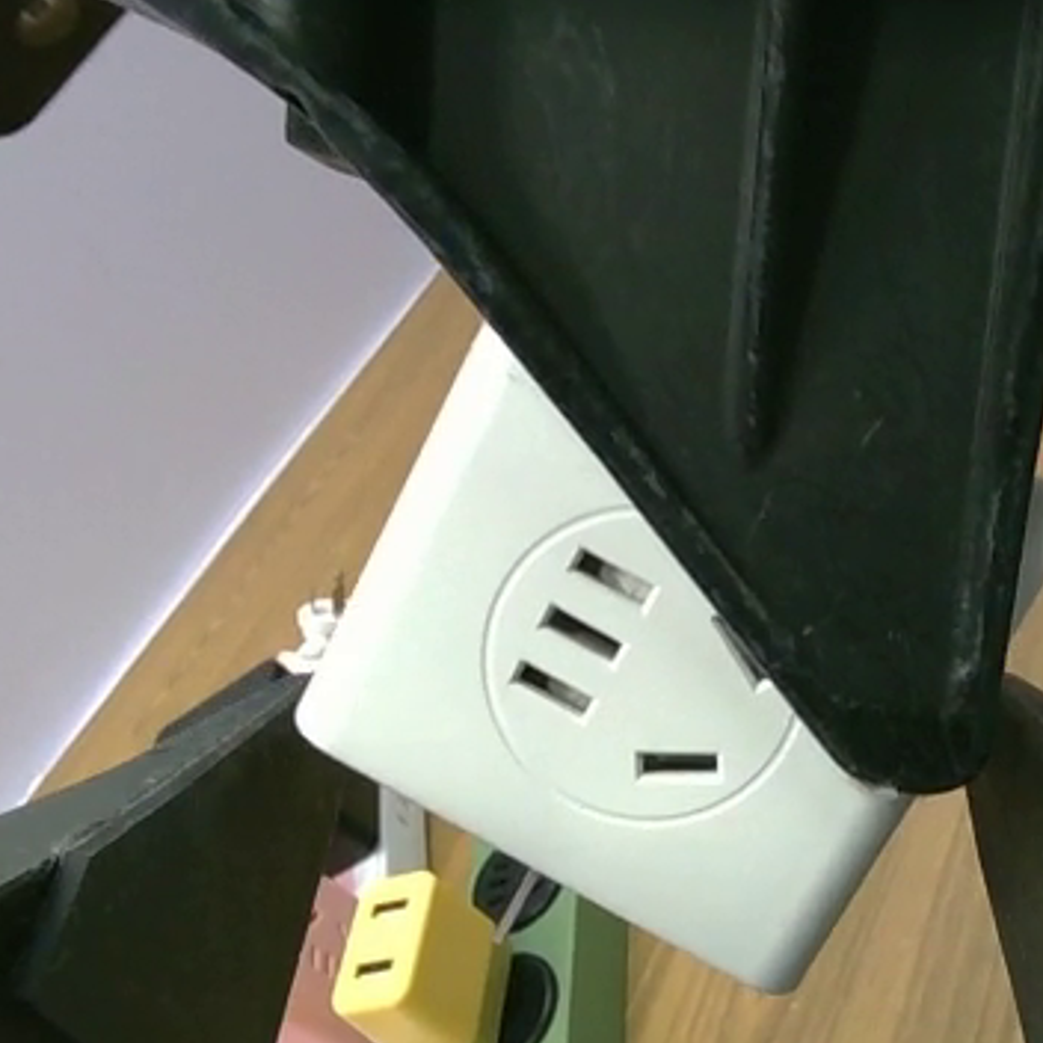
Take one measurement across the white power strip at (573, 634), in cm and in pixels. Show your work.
Real size ≈ 5.7 cm
Opposite edges: (387, 531), (899, 816)
Size in pixels = √((899 - 387)² + (816 - 531)²) = 586 px
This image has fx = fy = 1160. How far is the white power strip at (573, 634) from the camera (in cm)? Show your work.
Depth = focal length × real size / size in pixels = 1160 × 5.7 / 586 = 11.3 cm
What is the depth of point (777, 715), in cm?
10.9
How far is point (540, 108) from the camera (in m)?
0.096
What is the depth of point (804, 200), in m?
0.094
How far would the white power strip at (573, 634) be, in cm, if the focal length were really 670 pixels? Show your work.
Depth = focal length × real size / size in pixels = 670 × 5.7 / 586 = 6.5 cm
